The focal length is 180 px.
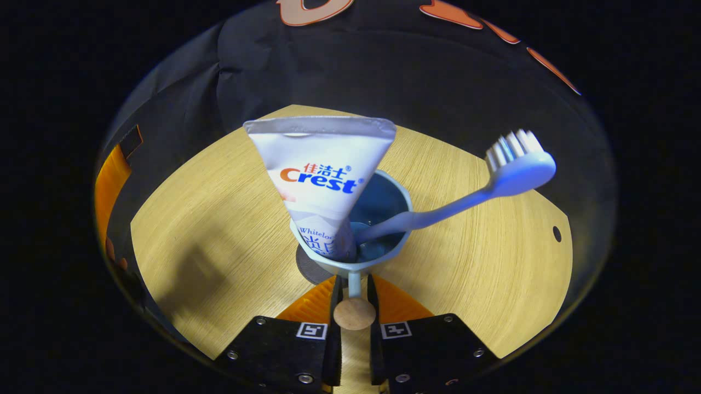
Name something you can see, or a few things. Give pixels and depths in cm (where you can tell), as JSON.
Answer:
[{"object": "light blue toothbrush", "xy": [465, 200]}, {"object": "white toothpaste tube", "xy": [323, 175]}, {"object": "pale blue cup", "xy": [383, 254]}, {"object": "dark round coaster", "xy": [308, 268]}, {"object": "wooden table", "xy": [219, 219], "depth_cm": 26.8}]

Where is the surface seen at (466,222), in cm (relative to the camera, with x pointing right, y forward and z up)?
(20.3, 25.9, -4.2)

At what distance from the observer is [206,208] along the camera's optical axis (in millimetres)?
289

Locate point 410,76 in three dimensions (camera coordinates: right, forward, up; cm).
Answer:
(13.5, 28.5, 32.4)

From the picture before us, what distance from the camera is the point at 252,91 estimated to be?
1.727 ft

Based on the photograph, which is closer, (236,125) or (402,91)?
(402,91)

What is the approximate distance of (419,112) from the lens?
1.226ft

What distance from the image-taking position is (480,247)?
0.226 meters

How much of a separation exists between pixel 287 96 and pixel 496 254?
818 millimetres

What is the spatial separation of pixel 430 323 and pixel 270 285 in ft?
0.687

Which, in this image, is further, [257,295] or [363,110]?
[363,110]

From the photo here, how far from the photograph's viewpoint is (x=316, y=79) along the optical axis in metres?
0.406

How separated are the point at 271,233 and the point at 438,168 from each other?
0.362 m

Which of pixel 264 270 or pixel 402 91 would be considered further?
pixel 402 91

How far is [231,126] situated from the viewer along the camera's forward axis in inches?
25.93

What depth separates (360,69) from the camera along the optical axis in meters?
0.323

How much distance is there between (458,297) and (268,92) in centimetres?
90.5

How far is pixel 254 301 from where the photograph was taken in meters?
0.179
